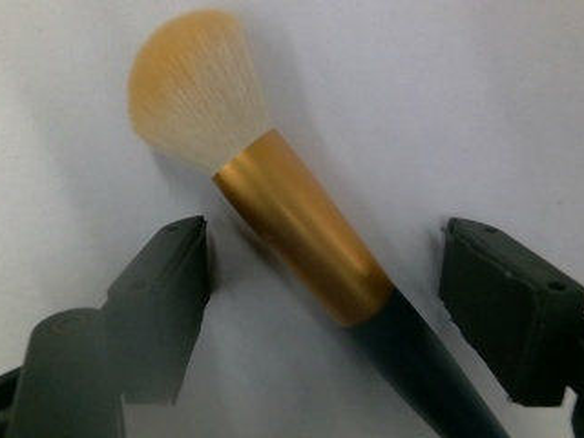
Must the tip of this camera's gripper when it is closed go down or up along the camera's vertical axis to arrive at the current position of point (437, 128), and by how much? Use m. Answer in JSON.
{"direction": "up", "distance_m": 0.029}

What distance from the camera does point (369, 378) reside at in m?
0.11

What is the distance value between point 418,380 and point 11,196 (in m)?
0.11

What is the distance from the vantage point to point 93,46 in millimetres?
97

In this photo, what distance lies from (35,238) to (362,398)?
9.9 centimetres

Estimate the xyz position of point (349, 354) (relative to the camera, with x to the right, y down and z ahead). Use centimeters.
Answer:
(1.6, 3.7, 10.8)

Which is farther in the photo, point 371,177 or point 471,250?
point 371,177

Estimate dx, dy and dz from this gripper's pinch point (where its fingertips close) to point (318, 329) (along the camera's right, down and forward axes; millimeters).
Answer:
(-1, 24, -5)

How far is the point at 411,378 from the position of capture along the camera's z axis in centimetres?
9.4

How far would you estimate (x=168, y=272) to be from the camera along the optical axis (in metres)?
0.07

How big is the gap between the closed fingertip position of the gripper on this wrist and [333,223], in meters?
0.03

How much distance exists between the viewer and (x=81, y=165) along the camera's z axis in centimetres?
10.1

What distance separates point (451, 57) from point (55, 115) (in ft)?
0.33

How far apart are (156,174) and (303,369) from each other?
2.59 inches

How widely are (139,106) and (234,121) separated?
0.068ft

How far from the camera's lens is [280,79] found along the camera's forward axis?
98 millimetres

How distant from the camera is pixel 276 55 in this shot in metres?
0.10

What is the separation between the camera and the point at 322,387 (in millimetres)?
110

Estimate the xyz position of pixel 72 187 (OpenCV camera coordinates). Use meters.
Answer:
(-0.057, -0.008, 0.102)

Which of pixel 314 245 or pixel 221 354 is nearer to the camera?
pixel 314 245

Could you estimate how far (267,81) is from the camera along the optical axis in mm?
98

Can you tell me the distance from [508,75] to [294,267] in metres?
0.07

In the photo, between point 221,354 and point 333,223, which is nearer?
point 333,223

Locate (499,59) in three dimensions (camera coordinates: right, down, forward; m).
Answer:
(0.051, -0.039, 0.097)

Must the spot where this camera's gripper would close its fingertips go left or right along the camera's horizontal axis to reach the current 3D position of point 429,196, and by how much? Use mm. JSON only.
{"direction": "right", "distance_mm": 27}
